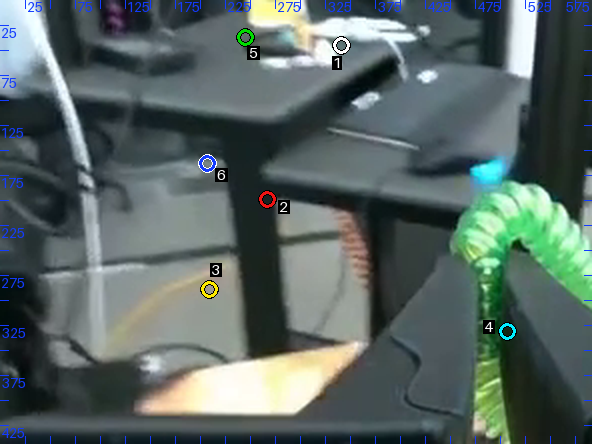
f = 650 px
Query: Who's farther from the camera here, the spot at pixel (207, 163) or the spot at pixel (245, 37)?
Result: the spot at pixel (207, 163)
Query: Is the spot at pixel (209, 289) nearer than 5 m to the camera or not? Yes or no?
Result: yes
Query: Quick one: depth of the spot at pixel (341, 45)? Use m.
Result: 1.137 m
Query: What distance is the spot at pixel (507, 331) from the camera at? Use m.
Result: 0.086 m
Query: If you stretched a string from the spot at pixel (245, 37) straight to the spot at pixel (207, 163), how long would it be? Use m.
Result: 2.069 m
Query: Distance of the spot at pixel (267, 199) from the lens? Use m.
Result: 0.939 m
